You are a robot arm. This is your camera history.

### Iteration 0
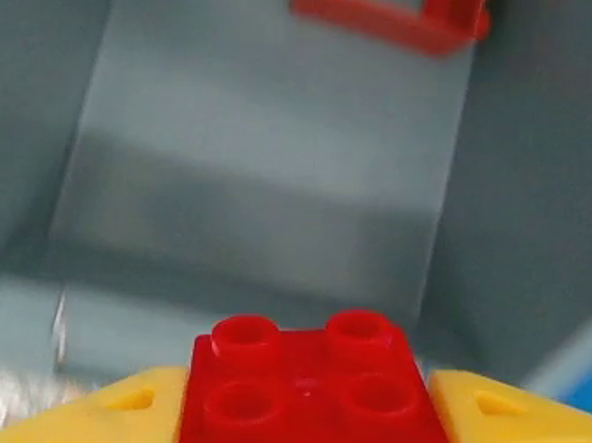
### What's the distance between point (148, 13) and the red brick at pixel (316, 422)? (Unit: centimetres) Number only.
18.7


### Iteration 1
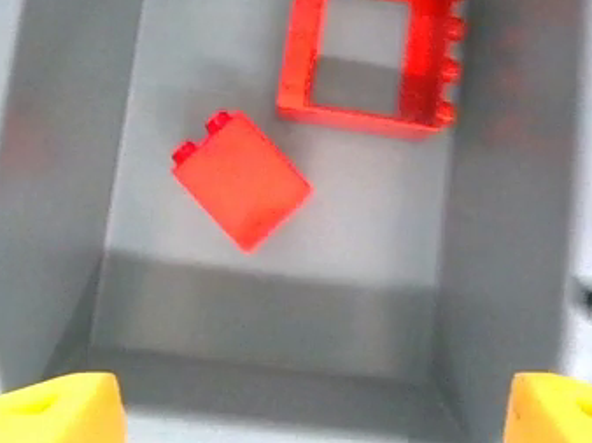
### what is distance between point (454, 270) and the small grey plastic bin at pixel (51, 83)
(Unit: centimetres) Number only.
15.0

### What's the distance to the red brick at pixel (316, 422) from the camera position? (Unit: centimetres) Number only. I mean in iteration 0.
7.1


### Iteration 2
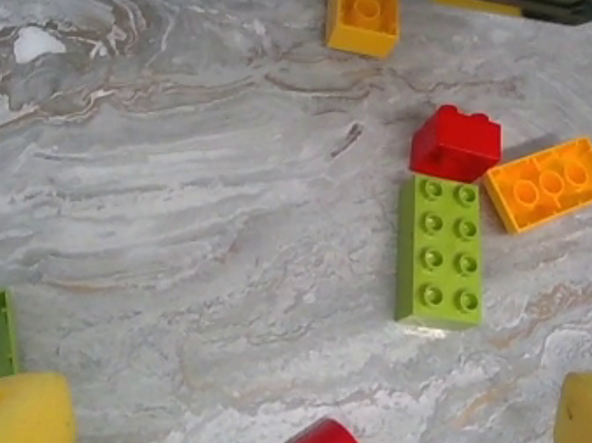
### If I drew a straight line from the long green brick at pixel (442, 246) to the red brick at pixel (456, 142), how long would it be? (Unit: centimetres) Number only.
4.7

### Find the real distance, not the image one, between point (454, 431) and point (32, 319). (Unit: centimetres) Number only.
17.6

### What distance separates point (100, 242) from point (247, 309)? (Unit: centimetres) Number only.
6.6

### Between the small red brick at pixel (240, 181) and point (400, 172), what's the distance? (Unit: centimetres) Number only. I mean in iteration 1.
6.8

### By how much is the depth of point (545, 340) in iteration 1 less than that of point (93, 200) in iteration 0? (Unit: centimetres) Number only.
5.7


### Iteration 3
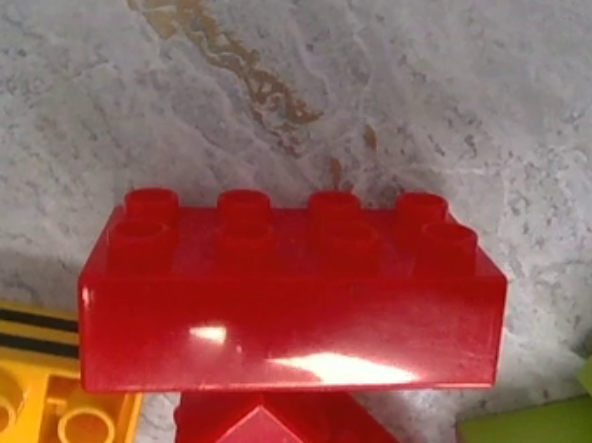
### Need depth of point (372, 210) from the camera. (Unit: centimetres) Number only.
13.0

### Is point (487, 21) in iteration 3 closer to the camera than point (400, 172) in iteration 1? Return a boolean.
true

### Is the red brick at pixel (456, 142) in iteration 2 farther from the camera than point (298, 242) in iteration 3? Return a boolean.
true

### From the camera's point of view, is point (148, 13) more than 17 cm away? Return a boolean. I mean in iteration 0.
true

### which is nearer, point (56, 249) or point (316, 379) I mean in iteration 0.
point (316, 379)

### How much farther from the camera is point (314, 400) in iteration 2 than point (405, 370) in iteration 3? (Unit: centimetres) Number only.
17.7

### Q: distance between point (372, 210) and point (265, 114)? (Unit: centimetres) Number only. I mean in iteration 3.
2.7

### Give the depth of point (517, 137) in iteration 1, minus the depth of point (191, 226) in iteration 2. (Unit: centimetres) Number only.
-9.5

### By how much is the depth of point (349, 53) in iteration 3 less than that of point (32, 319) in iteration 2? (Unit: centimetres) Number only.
14.6

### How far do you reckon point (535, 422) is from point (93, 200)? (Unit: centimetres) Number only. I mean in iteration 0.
17.7

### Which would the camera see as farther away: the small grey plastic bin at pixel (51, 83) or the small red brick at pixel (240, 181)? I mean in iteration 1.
small red brick

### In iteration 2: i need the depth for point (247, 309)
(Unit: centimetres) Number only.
28.9

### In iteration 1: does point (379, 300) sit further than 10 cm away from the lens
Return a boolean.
true

